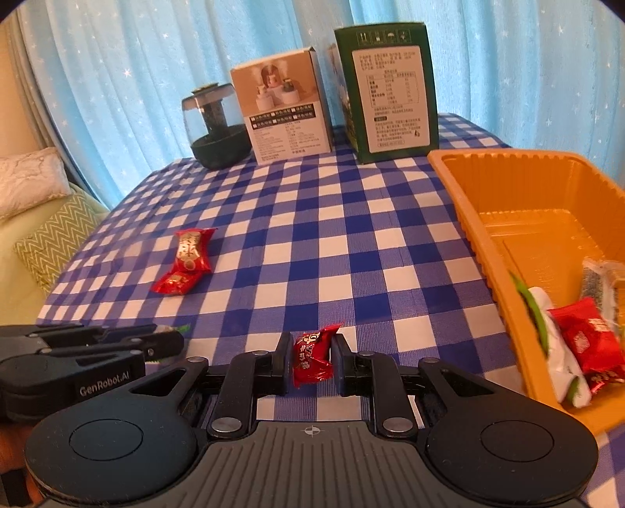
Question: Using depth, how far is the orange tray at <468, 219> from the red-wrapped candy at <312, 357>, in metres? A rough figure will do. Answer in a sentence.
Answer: As the crow flies, the orange tray at <468, 219> to the red-wrapped candy at <312, 357> is 0.14 metres.

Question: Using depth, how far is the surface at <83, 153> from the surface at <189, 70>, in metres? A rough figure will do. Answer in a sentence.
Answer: As the crow flies, the surface at <83, 153> to the surface at <189, 70> is 0.75 metres.

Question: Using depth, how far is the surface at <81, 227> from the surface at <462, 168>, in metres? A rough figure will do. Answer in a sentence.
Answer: As the crow flies, the surface at <81, 227> to the surface at <462, 168> is 1.29 metres.

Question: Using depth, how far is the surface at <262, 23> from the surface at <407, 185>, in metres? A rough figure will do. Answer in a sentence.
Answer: As the crow flies, the surface at <262, 23> to the surface at <407, 185> is 0.64 metres.

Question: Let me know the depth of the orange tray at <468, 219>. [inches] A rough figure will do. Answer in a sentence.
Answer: From the viewpoint of this photo, the orange tray at <468, 219> is 7 inches away.

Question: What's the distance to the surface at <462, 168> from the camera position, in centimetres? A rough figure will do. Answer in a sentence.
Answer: Measured from the camera, the surface at <462, 168> is 25 centimetres away.

